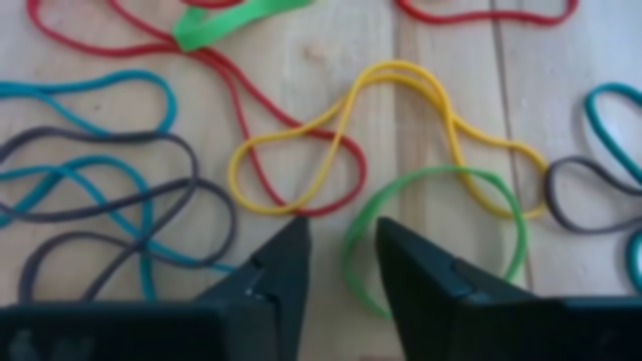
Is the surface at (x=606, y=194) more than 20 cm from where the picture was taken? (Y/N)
N
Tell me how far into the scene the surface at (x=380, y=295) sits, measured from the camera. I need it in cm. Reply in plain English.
Looking through the camera, the surface at (x=380, y=295) is about 10.6 cm away.
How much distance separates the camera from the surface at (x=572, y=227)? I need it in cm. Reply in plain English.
The surface at (x=572, y=227) has a depth from the camera of 11.4 cm.
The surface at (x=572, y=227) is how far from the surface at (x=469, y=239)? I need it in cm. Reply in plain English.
distance from the surface at (x=469, y=239) to the surface at (x=572, y=227) is roughly 3.8 cm
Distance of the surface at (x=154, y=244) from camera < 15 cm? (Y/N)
Y
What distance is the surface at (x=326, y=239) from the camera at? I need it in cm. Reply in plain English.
Along the camera's viewing axis, the surface at (x=326, y=239) is 10.9 cm out.
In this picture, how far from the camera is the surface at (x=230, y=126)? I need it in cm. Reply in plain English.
The surface at (x=230, y=126) lies at roughly 11.6 cm from the camera.
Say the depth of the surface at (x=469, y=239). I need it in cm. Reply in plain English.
The distance from the camera to the surface at (x=469, y=239) comes out to 11.2 cm.
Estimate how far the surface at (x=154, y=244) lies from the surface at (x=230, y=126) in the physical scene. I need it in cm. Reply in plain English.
The segment joining the surface at (x=230, y=126) and the surface at (x=154, y=244) has a length of 4.6 cm.
